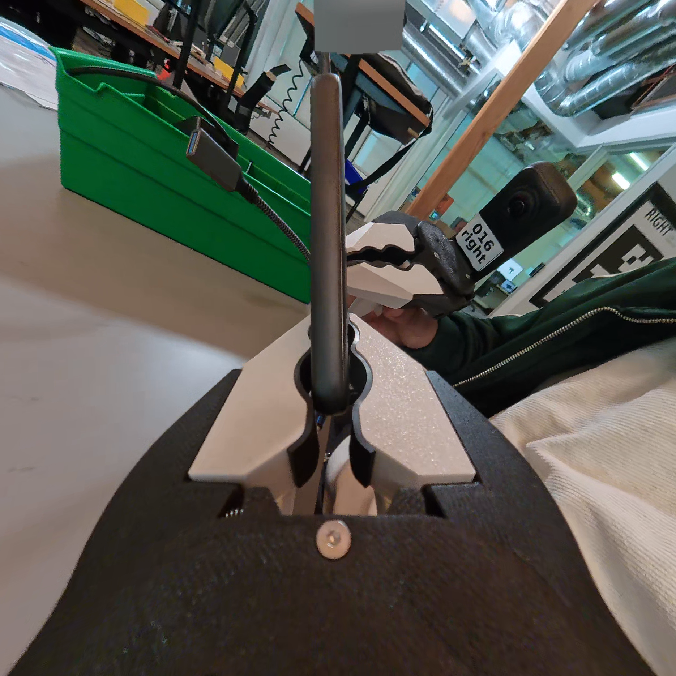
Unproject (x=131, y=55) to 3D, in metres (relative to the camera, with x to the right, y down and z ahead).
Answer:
(-1.657, -2.273, 2.379)

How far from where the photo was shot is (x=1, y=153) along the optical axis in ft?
0.85

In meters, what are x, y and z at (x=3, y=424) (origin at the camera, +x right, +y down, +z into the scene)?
(-0.148, 0.039, 0.130)

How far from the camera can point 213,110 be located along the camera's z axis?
3220 millimetres

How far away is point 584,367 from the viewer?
256mm

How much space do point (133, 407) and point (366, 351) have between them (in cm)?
14.6

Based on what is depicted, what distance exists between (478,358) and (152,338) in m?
0.32

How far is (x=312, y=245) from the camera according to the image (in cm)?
9.4

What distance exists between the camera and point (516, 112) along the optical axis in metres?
4.26

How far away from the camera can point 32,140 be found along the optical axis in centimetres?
30.0

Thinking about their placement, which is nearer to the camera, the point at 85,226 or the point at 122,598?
the point at 122,598

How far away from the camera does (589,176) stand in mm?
3150

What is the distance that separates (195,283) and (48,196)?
0.441 ft

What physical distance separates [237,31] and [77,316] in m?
1.68

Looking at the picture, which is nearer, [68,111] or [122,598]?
[122,598]

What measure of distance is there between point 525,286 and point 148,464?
10.669ft

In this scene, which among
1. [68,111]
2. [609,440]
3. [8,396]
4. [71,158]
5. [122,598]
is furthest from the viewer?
[71,158]

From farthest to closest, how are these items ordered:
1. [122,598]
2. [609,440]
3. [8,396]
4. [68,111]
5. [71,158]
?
[71,158]
[68,111]
[609,440]
[8,396]
[122,598]

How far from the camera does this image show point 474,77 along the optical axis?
13.909ft

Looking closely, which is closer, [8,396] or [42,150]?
[8,396]

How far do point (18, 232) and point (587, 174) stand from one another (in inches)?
174.59

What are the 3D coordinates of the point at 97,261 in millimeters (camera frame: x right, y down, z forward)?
(-190, -60, 232)

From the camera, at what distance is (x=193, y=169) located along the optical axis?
26.8 cm
